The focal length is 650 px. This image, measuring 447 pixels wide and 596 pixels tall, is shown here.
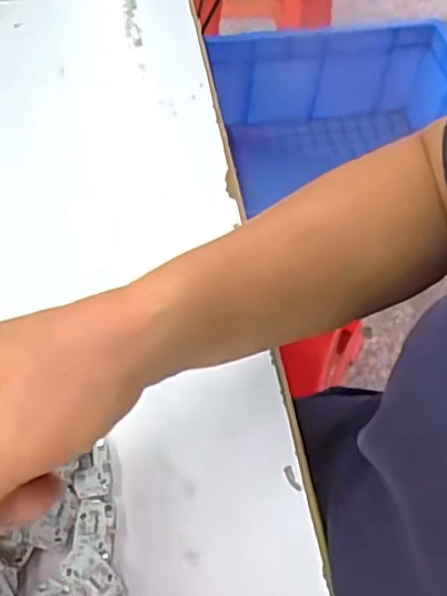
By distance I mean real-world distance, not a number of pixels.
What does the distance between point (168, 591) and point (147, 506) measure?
0.127 feet

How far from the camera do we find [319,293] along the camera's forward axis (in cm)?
31.6

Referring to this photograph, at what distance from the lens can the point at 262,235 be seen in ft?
0.982

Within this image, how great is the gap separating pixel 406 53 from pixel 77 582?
0.786 metres

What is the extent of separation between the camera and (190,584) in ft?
1.019

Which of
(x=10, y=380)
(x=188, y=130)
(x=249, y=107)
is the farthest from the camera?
(x=249, y=107)

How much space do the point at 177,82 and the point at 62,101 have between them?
9.0 cm

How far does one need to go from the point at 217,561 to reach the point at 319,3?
1341mm

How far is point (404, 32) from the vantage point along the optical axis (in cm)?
83.7

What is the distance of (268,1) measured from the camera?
5.402 ft

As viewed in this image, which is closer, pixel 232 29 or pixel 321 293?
pixel 321 293

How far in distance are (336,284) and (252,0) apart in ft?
4.907

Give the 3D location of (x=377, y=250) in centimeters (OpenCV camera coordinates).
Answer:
(7.7, -2.4, 32.9)

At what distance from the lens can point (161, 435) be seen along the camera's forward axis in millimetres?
339

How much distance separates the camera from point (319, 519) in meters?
0.329

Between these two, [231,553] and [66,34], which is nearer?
[231,553]

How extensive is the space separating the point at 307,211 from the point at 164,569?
183 mm

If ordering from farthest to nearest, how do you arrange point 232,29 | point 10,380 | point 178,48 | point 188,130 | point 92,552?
point 232,29, point 178,48, point 188,130, point 92,552, point 10,380

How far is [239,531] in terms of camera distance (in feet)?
1.061

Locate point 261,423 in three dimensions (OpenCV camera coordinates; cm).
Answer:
(2.0, 6.7, 35.3)

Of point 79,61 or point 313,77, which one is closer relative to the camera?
point 79,61

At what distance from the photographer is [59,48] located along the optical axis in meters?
0.509

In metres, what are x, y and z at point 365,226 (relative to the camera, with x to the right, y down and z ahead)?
(0.069, -0.035, 0.322)
